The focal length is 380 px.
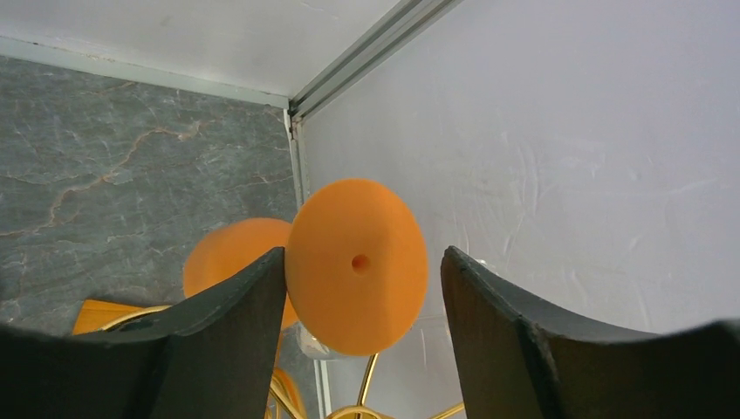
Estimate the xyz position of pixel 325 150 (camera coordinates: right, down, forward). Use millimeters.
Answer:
(-64, -89, 561)

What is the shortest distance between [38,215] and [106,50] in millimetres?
194

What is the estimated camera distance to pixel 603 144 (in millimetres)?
286

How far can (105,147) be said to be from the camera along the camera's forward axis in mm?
410

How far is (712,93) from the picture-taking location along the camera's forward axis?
9.37 inches

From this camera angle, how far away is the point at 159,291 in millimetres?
414

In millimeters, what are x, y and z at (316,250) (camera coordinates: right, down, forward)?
(-20, 16, 148)

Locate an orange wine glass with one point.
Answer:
(358, 266)

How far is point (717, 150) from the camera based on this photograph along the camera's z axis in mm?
236

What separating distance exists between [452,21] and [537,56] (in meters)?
0.11

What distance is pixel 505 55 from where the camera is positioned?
34.9 centimetres

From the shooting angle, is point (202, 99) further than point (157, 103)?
Yes

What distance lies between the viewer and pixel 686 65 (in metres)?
0.25

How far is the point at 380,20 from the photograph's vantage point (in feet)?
1.45

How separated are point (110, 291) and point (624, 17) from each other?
1.706ft

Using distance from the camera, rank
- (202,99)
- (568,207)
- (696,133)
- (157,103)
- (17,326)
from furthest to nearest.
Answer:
(202,99) → (157,103) → (17,326) → (568,207) → (696,133)

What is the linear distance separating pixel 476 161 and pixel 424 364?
22.9cm
